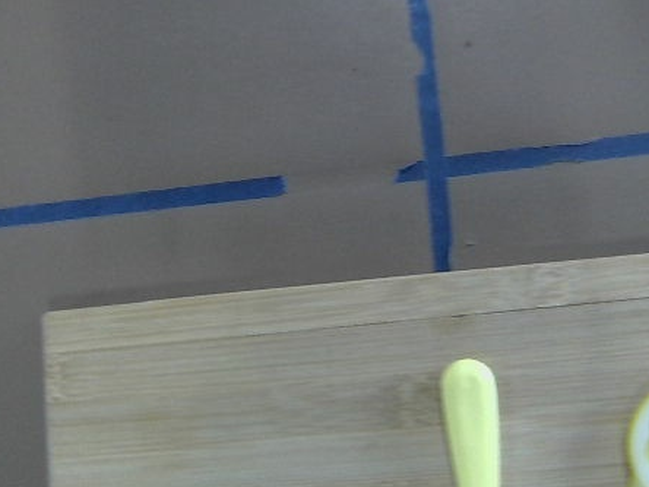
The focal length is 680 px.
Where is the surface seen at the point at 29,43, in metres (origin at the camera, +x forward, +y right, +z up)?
(0.343, -0.153, 0.104)

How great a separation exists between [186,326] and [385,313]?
0.092 meters

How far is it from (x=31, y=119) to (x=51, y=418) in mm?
149

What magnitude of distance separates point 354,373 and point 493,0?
18.7 centimetres

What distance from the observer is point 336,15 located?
1.074 feet

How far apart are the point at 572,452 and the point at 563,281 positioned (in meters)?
0.072

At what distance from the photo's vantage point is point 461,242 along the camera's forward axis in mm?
318

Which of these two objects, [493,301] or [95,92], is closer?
[493,301]

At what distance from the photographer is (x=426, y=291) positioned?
30.5cm

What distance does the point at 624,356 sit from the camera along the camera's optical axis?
291 mm

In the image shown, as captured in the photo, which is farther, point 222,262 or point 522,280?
point 222,262

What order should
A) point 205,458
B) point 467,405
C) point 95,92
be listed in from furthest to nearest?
point 95,92, point 205,458, point 467,405

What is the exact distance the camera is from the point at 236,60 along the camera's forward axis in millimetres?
332

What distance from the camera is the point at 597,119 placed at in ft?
1.025

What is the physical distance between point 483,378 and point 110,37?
245 millimetres

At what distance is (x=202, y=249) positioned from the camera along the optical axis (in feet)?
1.084

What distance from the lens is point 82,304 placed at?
336 millimetres

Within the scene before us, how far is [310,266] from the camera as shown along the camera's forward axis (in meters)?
0.324

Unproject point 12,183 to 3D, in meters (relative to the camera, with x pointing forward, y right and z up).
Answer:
(0.342, -0.159, 0.031)

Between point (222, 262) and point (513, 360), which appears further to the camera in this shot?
point (222, 262)

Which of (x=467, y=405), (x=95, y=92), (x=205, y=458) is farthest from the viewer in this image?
(x=95, y=92)

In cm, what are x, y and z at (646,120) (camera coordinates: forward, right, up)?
(31.0, 14.8, 5.6)

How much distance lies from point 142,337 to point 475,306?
15.4cm
